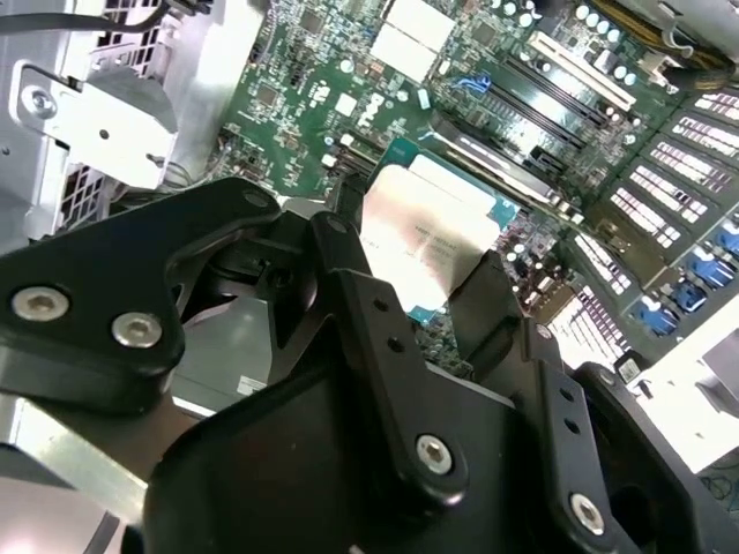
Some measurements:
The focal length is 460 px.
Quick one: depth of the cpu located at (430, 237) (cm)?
roughly 14.7 centimeters
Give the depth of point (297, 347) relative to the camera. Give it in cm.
roughly 10.1 centimeters
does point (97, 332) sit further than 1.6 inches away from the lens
yes
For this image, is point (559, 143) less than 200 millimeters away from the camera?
no
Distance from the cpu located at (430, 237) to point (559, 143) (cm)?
roughly 26.0 centimeters
